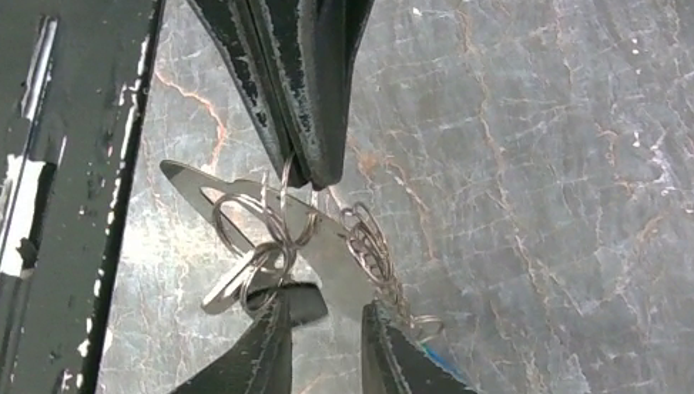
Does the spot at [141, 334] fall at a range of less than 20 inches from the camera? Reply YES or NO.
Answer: YES
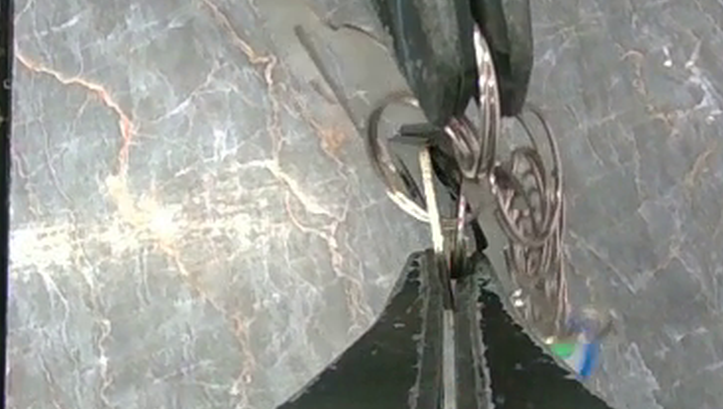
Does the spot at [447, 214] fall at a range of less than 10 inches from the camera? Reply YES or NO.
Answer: YES
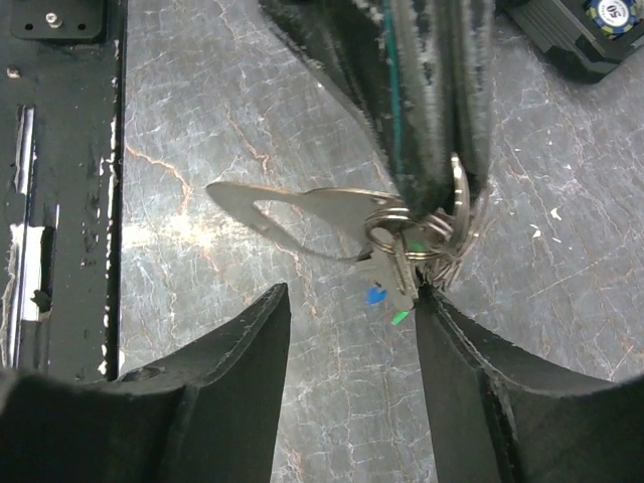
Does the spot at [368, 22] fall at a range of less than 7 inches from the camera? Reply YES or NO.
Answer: YES
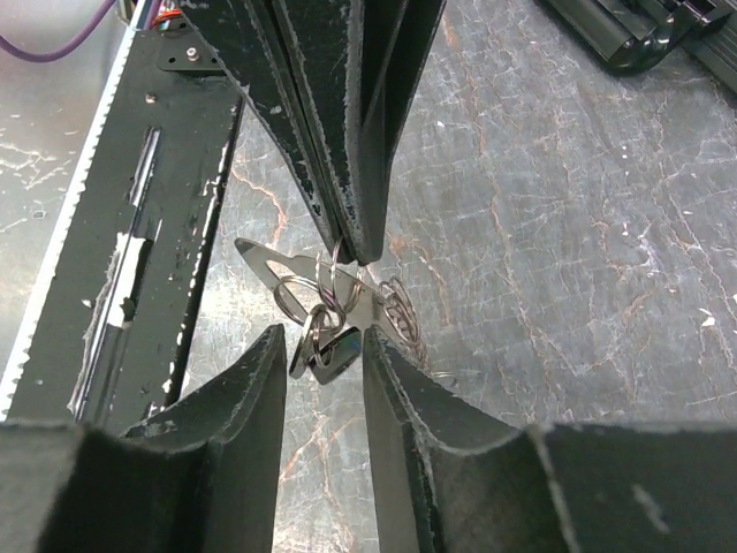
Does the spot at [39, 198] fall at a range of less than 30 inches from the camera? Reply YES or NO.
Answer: YES
